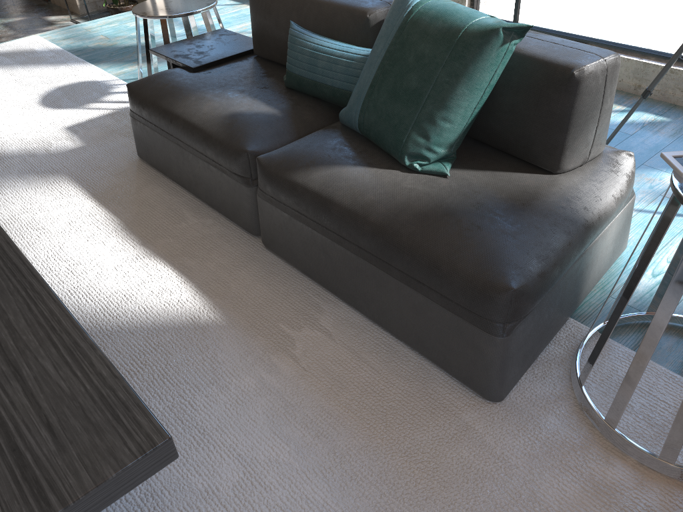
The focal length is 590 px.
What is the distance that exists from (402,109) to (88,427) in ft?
3.81

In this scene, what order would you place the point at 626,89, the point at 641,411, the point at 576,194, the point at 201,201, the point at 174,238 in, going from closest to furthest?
the point at 641,411, the point at 576,194, the point at 174,238, the point at 201,201, the point at 626,89

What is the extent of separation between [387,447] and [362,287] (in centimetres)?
48

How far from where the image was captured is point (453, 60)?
1.62 meters

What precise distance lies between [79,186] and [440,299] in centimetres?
182

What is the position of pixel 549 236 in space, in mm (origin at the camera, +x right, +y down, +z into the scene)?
(532, -50, 1508)

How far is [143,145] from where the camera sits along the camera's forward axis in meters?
2.64

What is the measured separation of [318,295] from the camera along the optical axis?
75.2 inches

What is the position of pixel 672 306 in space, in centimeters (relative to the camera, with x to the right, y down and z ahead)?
(68, 10, 121)

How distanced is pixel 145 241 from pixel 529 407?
147 centimetres

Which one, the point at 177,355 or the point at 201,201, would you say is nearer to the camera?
the point at 177,355

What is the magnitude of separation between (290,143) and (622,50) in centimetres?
198

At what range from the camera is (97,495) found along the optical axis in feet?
3.49

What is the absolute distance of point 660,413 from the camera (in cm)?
148

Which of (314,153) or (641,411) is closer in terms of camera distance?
(641,411)

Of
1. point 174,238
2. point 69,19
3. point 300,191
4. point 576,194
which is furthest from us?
point 69,19

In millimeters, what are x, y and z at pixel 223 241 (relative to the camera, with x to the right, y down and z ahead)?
(-437, -53, 2185)

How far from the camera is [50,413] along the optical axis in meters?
1.19

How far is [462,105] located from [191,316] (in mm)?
1033

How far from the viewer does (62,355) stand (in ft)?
4.33

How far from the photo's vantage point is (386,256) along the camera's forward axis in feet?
5.25

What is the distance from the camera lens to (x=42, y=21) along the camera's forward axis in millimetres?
6687
